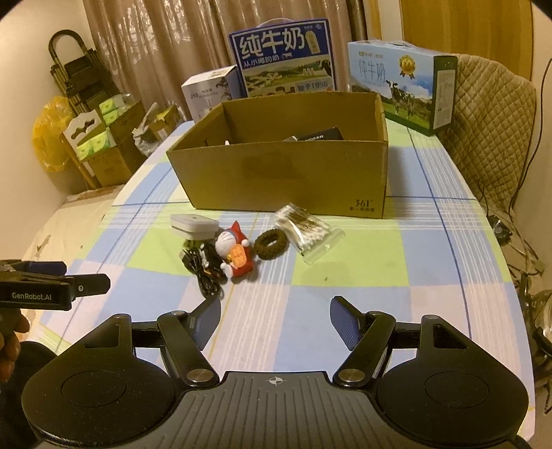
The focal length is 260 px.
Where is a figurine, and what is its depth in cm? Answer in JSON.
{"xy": [230, 244], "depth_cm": 33.0}
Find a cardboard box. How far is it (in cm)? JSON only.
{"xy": [261, 172], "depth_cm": 35.5}
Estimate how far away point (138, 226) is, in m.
0.469
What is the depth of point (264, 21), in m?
1.096
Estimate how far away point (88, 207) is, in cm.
117.4
